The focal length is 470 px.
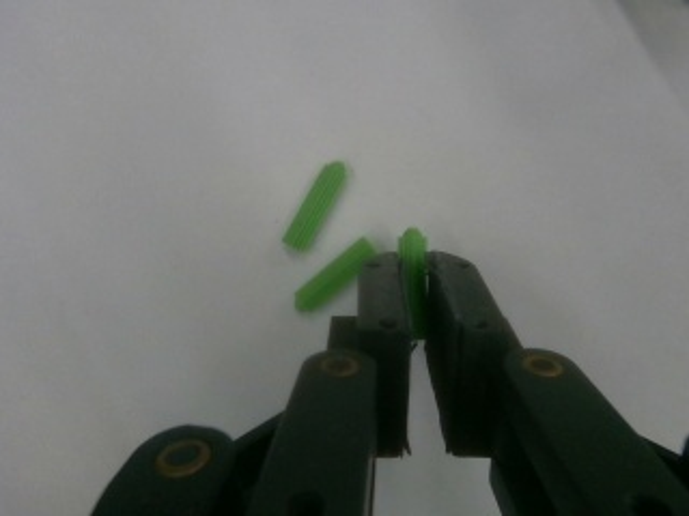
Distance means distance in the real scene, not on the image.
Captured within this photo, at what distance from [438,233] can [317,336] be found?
0.137 ft

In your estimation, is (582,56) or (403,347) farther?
(582,56)

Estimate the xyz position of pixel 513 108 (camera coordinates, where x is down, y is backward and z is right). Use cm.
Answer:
(-4.0, -12.2, 4.5)

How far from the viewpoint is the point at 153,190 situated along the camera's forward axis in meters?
0.128

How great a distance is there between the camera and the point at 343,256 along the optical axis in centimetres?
12.3

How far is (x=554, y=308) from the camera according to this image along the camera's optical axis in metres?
0.120

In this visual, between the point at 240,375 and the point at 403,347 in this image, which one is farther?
the point at 240,375

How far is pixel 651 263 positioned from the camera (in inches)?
4.66

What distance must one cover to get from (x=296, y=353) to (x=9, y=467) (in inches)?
3.25

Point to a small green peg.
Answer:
[410,244]

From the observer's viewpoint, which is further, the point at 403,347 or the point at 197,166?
the point at 197,166

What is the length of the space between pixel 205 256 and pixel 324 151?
0.042 metres

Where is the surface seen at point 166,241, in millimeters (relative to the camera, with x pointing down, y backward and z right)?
(-4, -127, -47)

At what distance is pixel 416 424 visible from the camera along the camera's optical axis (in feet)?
0.396

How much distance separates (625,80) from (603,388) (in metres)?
0.082

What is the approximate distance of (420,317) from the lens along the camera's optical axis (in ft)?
0.309

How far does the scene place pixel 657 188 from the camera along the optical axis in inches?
4.69

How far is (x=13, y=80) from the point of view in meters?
0.132
